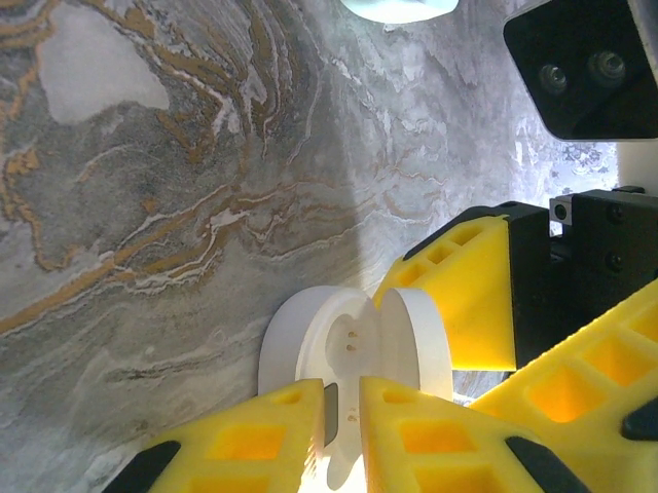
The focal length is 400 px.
**Tell me the distance from the camera to the lid @ 416,339. Answer in mm. A rough figure will do.**
101 mm

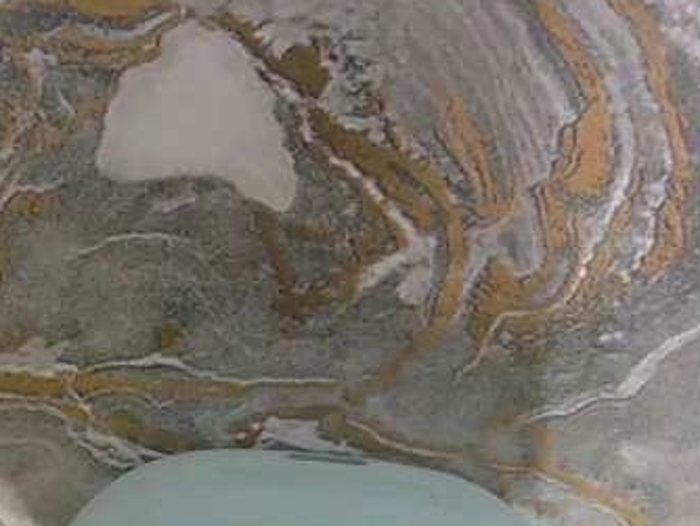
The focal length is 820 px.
**Tell me the distance from the camera to the surface at 11,441. Answer in mm. A rough figure will do.**
92 mm

